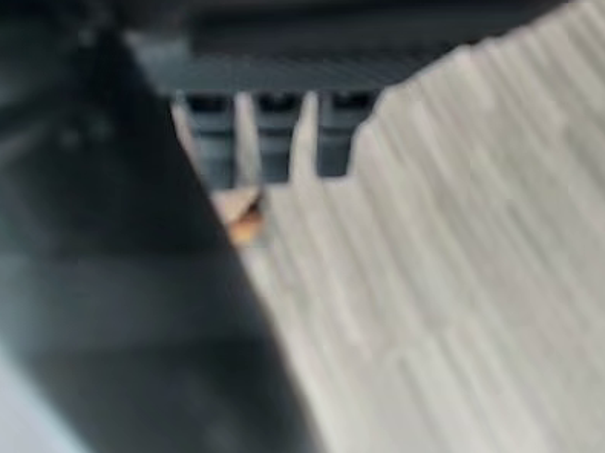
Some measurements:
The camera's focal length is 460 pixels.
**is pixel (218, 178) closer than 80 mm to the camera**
no

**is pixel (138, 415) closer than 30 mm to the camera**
no

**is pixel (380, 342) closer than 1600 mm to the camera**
yes

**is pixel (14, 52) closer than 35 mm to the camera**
no

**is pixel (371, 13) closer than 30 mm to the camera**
no

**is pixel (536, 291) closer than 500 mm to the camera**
no

